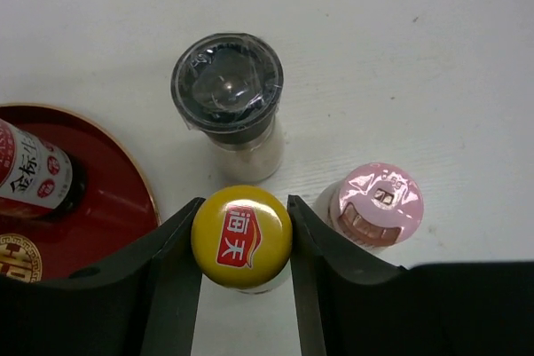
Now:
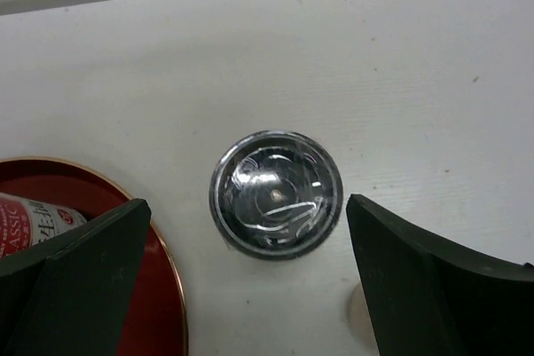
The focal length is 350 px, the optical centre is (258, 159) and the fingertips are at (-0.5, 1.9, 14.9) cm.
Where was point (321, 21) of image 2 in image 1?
out of view
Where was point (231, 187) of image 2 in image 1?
[189, 76]
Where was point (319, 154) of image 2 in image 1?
[263, 48]
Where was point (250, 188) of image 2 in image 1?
[205, 76]
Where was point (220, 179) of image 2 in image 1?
[180, 72]
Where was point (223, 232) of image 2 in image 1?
[183, 113]
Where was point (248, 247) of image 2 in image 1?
[202, 121]
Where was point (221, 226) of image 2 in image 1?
[181, 108]
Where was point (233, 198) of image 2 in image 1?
[191, 84]
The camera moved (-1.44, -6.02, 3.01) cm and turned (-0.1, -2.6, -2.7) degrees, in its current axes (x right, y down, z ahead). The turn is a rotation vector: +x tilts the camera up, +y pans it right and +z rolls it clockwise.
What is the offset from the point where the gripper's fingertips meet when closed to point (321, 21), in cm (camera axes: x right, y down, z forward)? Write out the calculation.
Same point in image 1: out of view, so can't triangulate
Estimated depth ≈ 33.7 cm
Right of the camera = (x - centre x) * depth / focal length = (321 - 258) * 33.7 / 350 = 6.1 cm
Down from the camera = (y - centre y) * depth / focal length = (21 - 159) * 33.7 / 350 = -13.3 cm
From the fingertips = (right, down, depth) - fingertips = (6.1, -13.3, 33.7) - (-0.5, 1.9, 14.9) = (6.6, -15.2, 18.8) cm
Between the fingers? no
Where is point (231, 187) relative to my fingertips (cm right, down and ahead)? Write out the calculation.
Same point in image 1: (189, 76)
Lens distortion: small
Without the rotation = (189, 76) rotated by (0.1, 2.6, 2.7) degrees = (209, 73)
Shift in y = 73 - 187 = -114 px
Pixels from centre = 73 - 159 = -86 px
Depth = (focal length * move down - pixels from centre * move ahead) / shift = (350 * (-6.02) - (-86) * 3.01) / (-114) = (-2107 - (-258.86)) / (-114) = -1848.14 / (-114) = 16.2 cm
Right of the camera = (x - centre x) * depth / focal length = (231 - 258) * 16.2 / 350 = -1.2 cm
Down from the camera = (y - centre y) * depth / focal length = (187 - 159) * 16.2 / 350 = 1.3 cm
From the fingertips = (right, down, depth) - fingertips = (-1.2, 1.3, 16.2) - (-0.5, 1.9, 14.9) = (-0.7, -0.6, 1.3) cm
Between the fingers? maybe
